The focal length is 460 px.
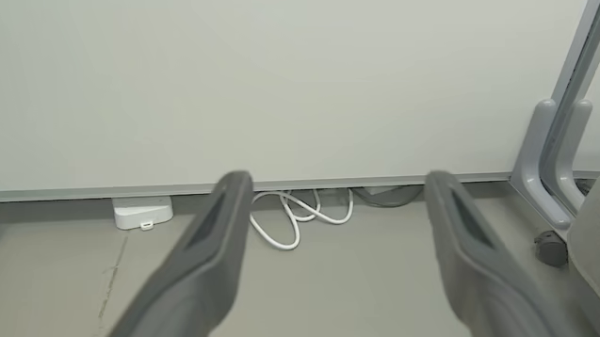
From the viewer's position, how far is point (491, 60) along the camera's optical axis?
72.9 cm

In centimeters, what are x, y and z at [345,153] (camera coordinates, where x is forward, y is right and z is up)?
(80.0, 8.1, 2.6)

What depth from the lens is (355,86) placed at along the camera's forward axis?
2.382 feet

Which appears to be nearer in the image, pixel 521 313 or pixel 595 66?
pixel 521 313

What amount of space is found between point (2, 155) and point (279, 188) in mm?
421

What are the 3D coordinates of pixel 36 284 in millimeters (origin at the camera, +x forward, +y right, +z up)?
(712, -380, -169)

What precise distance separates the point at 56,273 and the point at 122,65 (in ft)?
1.079

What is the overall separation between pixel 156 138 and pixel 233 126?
0.117 meters

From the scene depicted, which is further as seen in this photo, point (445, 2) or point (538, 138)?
point (538, 138)

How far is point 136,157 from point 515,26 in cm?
64.1

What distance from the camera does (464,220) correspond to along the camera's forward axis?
0.079 m

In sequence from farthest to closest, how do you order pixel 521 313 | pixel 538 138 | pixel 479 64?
pixel 538 138, pixel 479 64, pixel 521 313

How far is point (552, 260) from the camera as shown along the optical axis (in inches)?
30.64

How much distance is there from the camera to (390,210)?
0.882 meters

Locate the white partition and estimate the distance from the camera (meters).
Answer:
(260, 17), 0.650 meters

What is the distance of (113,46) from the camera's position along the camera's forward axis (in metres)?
0.650

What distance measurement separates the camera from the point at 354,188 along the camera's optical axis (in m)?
0.910

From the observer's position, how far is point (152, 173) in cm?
77.4
